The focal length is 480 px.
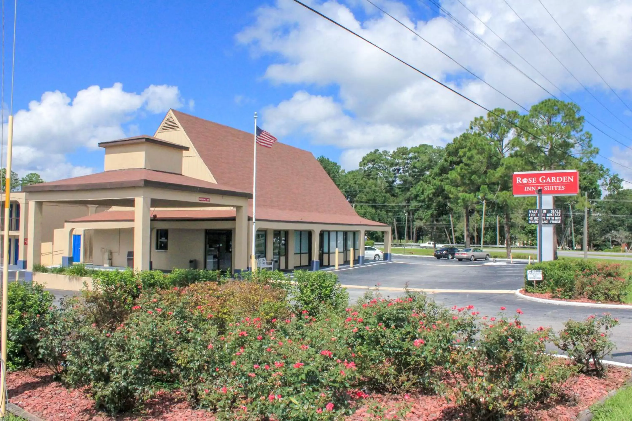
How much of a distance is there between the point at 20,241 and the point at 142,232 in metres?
20.3

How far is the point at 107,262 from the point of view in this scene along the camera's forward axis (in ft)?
99.1

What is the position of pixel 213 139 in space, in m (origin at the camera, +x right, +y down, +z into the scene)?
(-6.47, -4.52, 30.47)

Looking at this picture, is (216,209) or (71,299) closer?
(71,299)

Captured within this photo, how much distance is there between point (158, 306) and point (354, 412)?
14.4ft

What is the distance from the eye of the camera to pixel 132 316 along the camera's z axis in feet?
24.5

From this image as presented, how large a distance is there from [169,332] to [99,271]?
12095 mm

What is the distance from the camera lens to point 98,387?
5.68 m

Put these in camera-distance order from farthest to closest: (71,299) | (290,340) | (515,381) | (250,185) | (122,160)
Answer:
(250,185) → (122,160) → (71,299) → (290,340) → (515,381)

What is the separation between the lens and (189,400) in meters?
6.20

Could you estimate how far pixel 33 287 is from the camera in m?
8.45

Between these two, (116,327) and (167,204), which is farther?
(167,204)

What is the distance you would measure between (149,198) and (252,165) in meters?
15.4

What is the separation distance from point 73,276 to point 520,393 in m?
18.6

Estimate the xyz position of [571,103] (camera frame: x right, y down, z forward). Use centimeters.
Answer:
(2208, -928, 4162)

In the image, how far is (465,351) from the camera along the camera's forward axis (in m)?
5.84

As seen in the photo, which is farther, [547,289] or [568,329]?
[547,289]

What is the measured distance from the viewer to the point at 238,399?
17.6 feet

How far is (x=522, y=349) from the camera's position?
5.67m

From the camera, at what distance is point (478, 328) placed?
652 centimetres

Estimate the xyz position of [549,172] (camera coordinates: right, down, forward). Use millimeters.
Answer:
(11899, -1918, 24516)

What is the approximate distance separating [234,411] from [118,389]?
1.43m

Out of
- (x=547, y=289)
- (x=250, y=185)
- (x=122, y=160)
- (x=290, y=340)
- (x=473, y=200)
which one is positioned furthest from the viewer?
(x=473, y=200)
